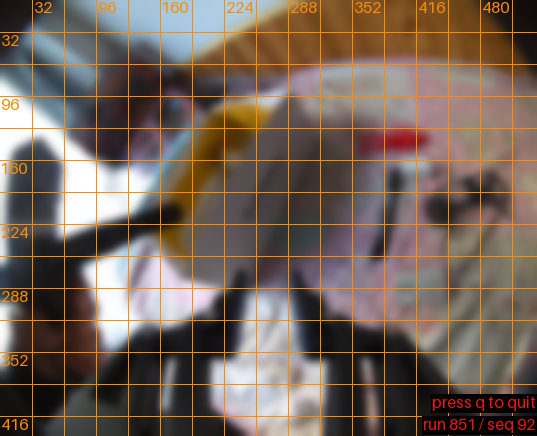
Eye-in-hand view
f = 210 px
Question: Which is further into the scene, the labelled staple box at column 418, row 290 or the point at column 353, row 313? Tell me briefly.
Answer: That would be the point at column 353, row 313.

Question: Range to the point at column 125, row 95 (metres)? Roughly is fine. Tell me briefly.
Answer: Maybe 0.56 m.

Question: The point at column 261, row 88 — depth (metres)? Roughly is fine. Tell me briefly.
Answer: It's 0.58 m away.

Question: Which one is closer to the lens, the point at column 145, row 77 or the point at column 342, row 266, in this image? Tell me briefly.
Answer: The point at column 342, row 266 sits closer.

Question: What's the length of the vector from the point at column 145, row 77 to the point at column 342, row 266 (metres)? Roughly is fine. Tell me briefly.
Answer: About 0.90 m apart.

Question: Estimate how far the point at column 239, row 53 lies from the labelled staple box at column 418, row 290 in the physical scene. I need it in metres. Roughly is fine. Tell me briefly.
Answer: Just about 0.73 m.

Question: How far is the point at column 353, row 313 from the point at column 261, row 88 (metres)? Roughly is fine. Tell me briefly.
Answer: About 0.67 m apart.

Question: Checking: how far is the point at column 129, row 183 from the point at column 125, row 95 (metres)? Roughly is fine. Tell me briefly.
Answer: They're about 0.37 m apart.

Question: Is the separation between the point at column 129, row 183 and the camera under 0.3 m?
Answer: no

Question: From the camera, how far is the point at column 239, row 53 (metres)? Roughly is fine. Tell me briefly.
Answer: Depth: 0.49 m.

